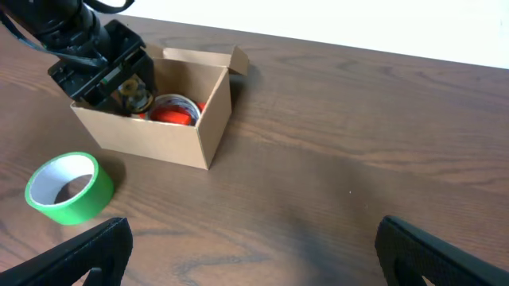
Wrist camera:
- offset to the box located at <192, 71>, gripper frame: 101 mm left, 0 mm up and 360 mm forward.
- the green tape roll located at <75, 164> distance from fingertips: 381 mm.
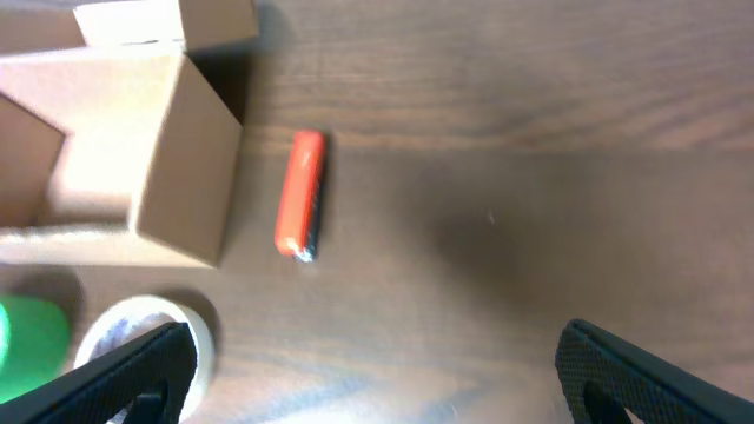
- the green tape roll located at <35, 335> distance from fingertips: 314 mm.
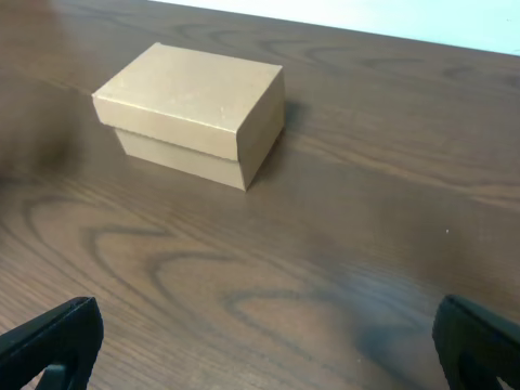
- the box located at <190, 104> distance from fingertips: 343 mm.
